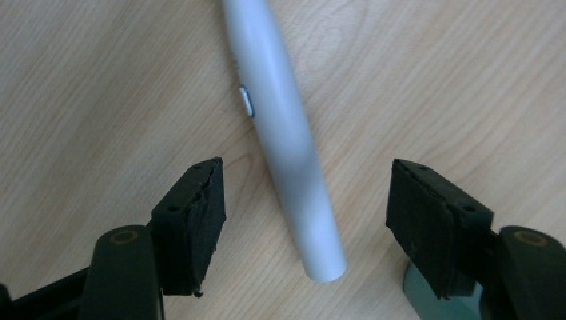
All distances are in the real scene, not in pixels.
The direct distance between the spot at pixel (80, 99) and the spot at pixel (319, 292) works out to 0.173 meters.
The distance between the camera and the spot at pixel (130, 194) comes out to 0.144 meters.
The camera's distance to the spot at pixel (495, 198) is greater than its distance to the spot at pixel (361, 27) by 0.057 meters.
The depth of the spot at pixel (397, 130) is 0.169 meters.
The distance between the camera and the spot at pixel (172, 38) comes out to 0.129 meters.
